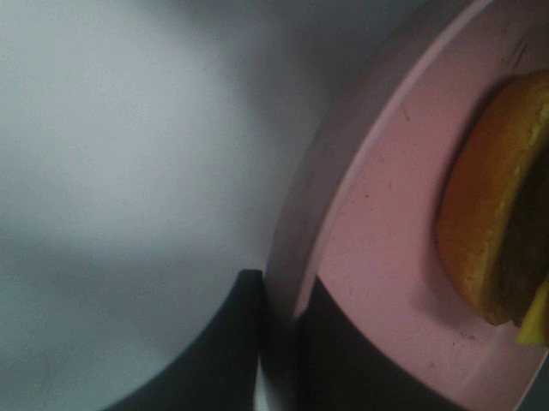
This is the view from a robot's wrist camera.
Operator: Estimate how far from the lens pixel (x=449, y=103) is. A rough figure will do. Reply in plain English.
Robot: About 13 centimeters.
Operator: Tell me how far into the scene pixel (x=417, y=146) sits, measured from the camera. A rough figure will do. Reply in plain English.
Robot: I'd estimate 13 centimeters.
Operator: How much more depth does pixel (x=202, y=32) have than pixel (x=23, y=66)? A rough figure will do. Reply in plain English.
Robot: by 3 centimeters
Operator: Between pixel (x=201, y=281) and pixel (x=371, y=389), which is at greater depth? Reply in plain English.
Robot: The farther one is pixel (x=201, y=281).
